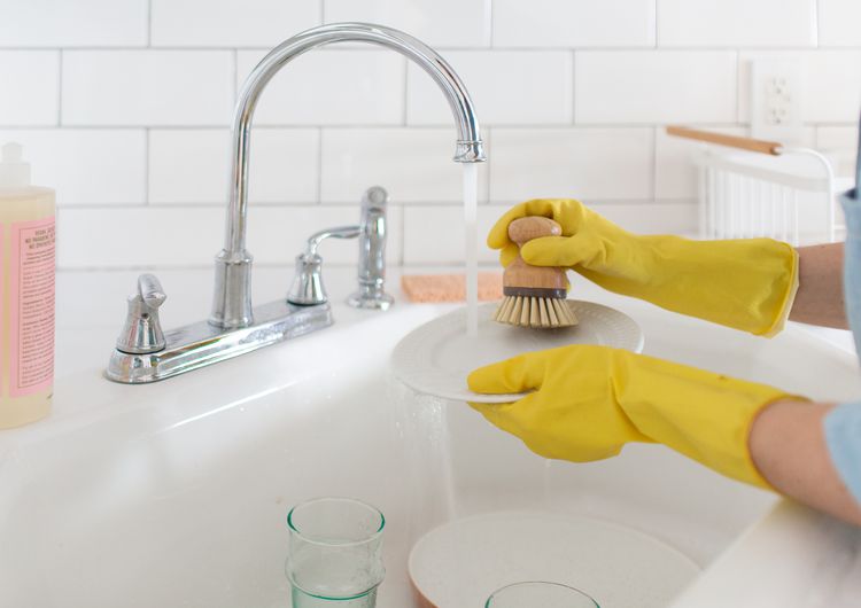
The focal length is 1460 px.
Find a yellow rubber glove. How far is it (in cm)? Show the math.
Location: (625, 407)
Edge pixels: (471, 387), (801, 398)
Size in the image = sqrt((801 - 471)^2 + (398 - 387)^2) = 330 px
Actual size: about 22.6 cm
Depth = focal length * actual size / size in the image = 1460 * 22.6 / 330 = 100.0 cm
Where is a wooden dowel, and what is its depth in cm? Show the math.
Location: (727, 140)
Edge pixels: (667, 129), (780, 149)
Size in the image = sqrt((780 - 667)^2 + (149 - 129)^2) = 115 px
Actual size: about 11.5 cm
Depth = focal length * actual size / size in the image = 1460 * 11.5 / 115 = 146.0 cm
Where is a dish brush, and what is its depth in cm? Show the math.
Location: (534, 282)
Edge pixels: (529, 217), (537, 327)
Size in the image = sqrt((537 - 529)^2 + (327 - 217)^2) = 110 px
Actual size: about 8.6 cm
Depth = focal length * actual size / size in the image = 1460 * 8.6 / 110 = 114.1 cm
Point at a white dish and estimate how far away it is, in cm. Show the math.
Location: (497, 341)
Edge pixels: (392, 366), (635, 322)
Size in the image = sqrt((635 - 392)^2 + (366 - 322)^2) = 247 px
Actual size: about 19.3 cm
Depth = focal length * actual size / size in the image = 1460 * 19.3 / 247 = 114.1 cm
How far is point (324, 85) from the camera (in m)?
1.60
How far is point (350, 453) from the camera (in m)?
1.34
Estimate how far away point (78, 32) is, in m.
1.55
